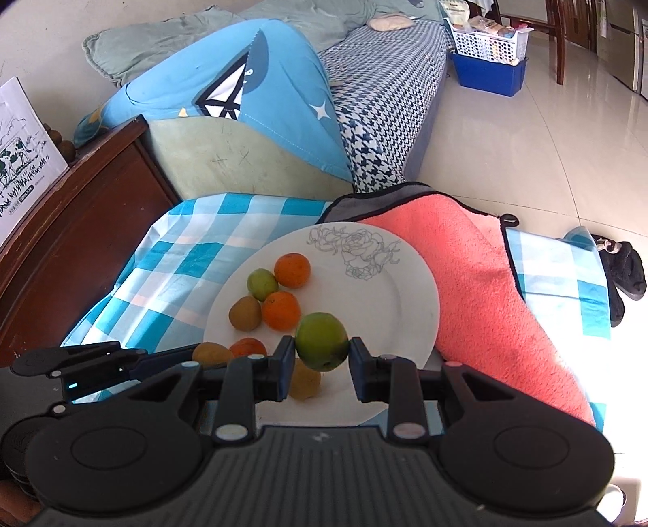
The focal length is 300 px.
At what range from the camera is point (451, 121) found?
106.2cm

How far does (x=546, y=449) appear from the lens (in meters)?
0.041

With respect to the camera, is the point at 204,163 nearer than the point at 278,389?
No

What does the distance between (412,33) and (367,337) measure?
1296 millimetres

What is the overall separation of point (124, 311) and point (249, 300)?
0.744 feet

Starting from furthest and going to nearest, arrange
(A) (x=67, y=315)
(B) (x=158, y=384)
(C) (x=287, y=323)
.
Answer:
(A) (x=67, y=315)
(C) (x=287, y=323)
(B) (x=158, y=384)

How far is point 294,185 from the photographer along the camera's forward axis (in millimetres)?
375

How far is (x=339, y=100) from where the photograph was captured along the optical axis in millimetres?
428

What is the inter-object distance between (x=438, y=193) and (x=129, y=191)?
441 millimetres

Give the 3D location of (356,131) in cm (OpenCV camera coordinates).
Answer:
(5.1, -19.5, 38.5)

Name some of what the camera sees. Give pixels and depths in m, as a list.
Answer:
- green fruit (322, 341): 0.137 m

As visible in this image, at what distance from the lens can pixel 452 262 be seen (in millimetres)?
222

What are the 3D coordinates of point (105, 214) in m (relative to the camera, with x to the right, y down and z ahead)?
(-0.324, -0.087, 0.367)

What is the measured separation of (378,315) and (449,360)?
6.7 centimetres

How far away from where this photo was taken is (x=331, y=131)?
31.9 centimetres

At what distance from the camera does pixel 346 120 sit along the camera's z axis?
36.6cm

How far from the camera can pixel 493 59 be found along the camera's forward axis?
1019 millimetres

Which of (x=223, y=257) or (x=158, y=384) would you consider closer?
(x=158, y=384)
